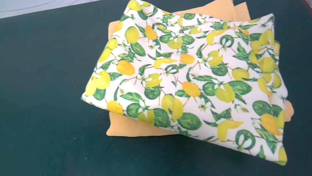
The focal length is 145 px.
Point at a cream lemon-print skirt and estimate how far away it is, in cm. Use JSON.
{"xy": [191, 75], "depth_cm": 19.1}
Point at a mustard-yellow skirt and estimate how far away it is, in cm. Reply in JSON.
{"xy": [131, 128], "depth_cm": 20.7}
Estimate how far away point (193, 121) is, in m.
0.160
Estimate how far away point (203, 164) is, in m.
0.188
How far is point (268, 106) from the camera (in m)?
0.158
